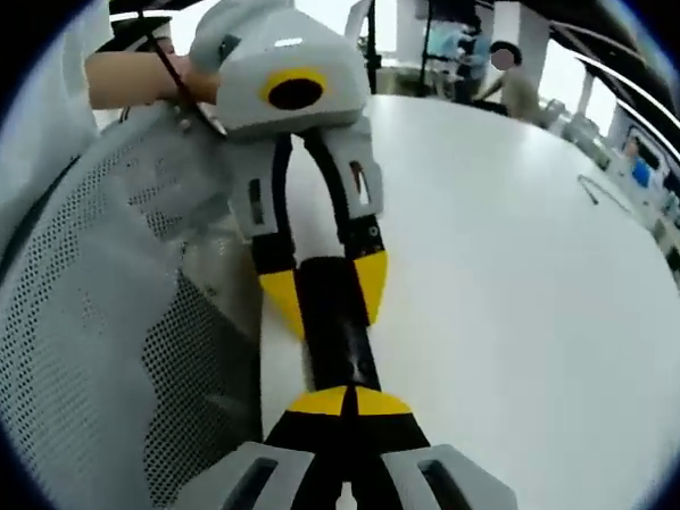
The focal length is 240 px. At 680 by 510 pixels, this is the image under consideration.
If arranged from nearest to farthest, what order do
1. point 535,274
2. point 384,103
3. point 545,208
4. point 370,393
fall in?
point 370,393 < point 535,274 < point 545,208 < point 384,103

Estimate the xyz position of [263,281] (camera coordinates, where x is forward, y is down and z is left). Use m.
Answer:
(0.130, 0.014, 0.043)

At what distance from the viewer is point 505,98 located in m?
1.249

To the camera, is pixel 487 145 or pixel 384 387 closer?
pixel 384 387

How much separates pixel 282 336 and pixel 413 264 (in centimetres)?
11.8

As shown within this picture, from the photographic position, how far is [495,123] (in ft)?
1.645

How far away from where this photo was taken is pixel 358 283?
14.1 centimetres

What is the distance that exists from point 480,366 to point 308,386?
11.9cm

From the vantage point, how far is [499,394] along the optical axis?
0.392 ft

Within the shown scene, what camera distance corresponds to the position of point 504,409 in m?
0.112

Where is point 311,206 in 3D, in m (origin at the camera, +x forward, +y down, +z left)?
(0.241, -0.050, 0.030)

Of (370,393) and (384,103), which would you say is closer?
(370,393)

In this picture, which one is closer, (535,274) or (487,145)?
(535,274)

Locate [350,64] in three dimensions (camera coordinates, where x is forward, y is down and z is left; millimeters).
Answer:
(72, -75, -3)

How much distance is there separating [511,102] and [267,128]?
2082mm

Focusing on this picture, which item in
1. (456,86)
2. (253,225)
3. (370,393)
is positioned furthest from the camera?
(456,86)

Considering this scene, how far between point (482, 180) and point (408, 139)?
142 mm

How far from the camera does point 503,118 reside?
1.848 feet

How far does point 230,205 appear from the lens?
0.131 meters

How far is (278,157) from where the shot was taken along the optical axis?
0.422 feet

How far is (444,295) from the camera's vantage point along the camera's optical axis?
17.3 centimetres

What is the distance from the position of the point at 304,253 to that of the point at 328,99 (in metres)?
0.132

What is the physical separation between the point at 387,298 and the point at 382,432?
0.118 meters
